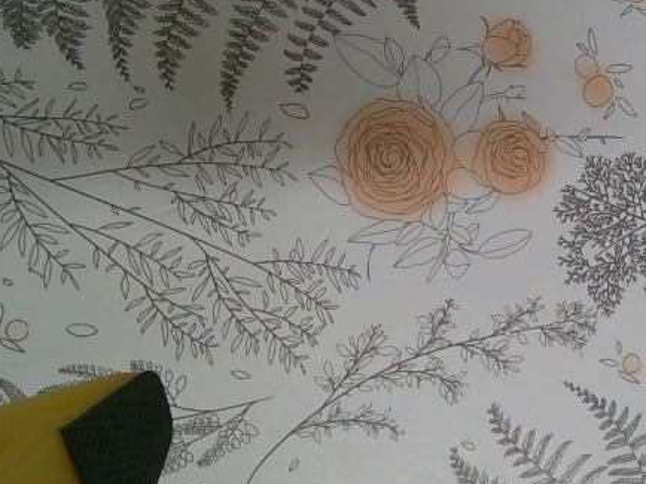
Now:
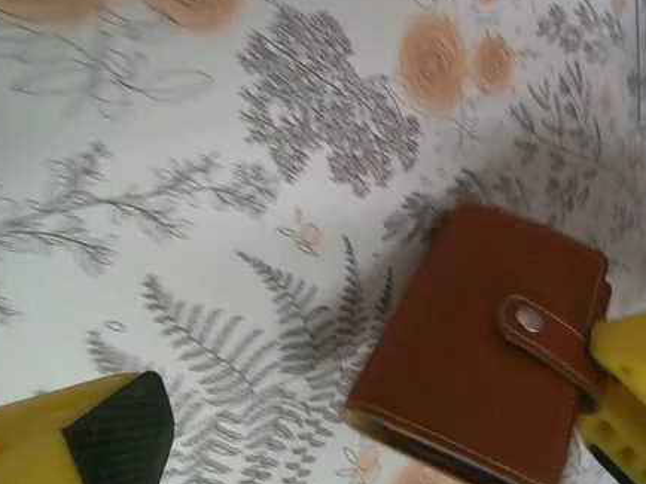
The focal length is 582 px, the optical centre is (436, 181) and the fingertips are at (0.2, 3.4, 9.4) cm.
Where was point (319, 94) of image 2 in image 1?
[630, 229]
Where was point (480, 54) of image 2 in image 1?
out of view
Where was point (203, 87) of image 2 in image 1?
[525, 241]
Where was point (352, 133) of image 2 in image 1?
out of view
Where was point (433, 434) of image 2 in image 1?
out of view
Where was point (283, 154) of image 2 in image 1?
[599, 289]
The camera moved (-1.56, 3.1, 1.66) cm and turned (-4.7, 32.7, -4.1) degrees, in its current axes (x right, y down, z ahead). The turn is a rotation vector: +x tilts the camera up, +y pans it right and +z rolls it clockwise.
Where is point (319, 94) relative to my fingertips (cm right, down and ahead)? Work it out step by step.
Match in image 1: (630, 229)
Lens distortion: small
Without the rotation = (630, 229) rotated by (4.7, -32.7, 4.1) degrees = (286, 181)
Parallax in y = 181 - 94 = 87 px
Pixels from centre = 181 - 181 = 0 px
Depth = (focal length * move down - pixels from centre * move ahead) / parallax = (582 * 3.1 - 0 * 1.66) / 87 = (1804.2 - 0) / 87 = 1804.2 / 87 = 20.7 cm
Right of the camera = (x - centre x) * depth / focal length = (319 - 436) * 20.7 / 582 = -4.2 cm
Down from the camera = (y - centre y) * depth / focal length = (94 - 181) * 20.7 / 582 = -3.1 cm
Offset = (right, down, depth) - fingertips = (-4.2, -3.1, 20.7) - (0.2, 3.4, 9.4) = (-4.4, -6.5, 11.3) cm
Between the fingers? no
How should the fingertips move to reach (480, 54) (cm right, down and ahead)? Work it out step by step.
Match in image 1: out of view, so can't triangulate
Estimated depth ~ 27.0 cm
Right of the camera = (x - centre x) * depth / focal length = (480 - 436) * 27.0 / 582 = 2.0 cm
Down from the camera = (y - centre y) * depth / focal length = (54 - 181) * 27.0 / 582 = -5.9 cm
Offset = (right, down, depth) - fingertips = (2.0, -5.9, 27.0) - (0.2, 3.4, 9.4) = (1.8, -9.3, 17.6) cm
Between the fingers? no
